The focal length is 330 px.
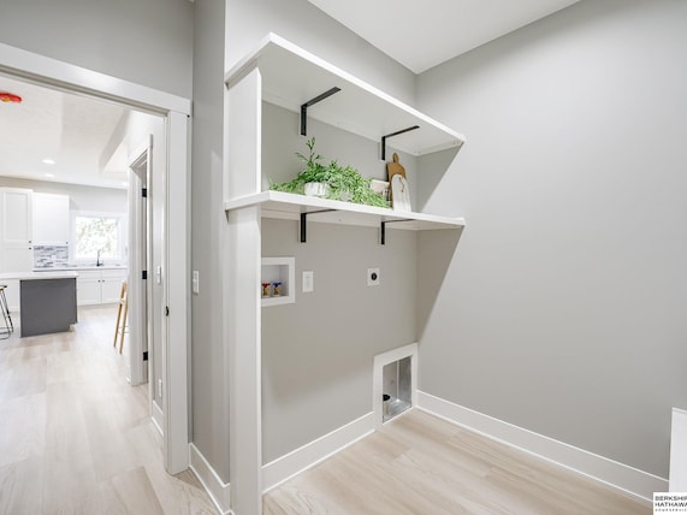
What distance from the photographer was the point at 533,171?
75.1 inches

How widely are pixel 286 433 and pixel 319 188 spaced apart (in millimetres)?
1301

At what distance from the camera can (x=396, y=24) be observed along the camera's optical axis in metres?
1.98

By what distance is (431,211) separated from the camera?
243 centimetres

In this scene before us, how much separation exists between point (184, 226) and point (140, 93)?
2.19 feet

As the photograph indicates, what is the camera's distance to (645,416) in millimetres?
1539

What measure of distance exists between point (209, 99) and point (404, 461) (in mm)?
2206

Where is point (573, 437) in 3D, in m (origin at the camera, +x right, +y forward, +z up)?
(1.27, 1.76, -0.99)

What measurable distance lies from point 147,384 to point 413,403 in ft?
8.03

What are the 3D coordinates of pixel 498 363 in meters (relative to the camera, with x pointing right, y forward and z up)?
(0.99, 2.06, -0.68)

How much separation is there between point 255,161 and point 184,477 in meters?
1.72

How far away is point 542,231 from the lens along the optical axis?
1881mm

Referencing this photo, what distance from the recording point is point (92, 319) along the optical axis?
5743 millimetres

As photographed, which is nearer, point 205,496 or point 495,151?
point 205,496

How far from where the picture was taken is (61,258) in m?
6.85

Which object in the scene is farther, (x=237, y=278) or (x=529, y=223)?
(x=529, y=223)

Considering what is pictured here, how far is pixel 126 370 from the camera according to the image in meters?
3.41

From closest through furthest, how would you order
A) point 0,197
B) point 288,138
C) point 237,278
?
point 237,278, point 288,138, point 0,197

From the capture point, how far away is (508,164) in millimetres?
2010

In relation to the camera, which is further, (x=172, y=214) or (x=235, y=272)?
(x=172, y=214)

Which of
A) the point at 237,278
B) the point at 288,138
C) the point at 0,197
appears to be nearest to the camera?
the point at 237,278

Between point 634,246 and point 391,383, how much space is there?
68.1 inches

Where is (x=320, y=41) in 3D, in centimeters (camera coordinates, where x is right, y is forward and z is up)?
(-13, 189, 124)
